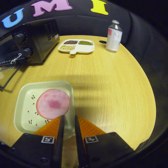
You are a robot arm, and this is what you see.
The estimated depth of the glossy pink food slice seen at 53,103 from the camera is 16.0 centimetres.
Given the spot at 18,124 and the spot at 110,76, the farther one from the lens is the spot at 110,76.
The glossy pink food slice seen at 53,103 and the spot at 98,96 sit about 11.0 centimetres from each other.
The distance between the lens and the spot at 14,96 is 16.7 centimetres.
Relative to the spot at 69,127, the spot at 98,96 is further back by 4.9 centimetres.
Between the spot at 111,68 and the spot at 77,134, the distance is 23.5 centimetres.
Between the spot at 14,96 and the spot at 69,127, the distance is 20.5 centimetres.
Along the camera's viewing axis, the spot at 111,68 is 24.3 centimetres out.
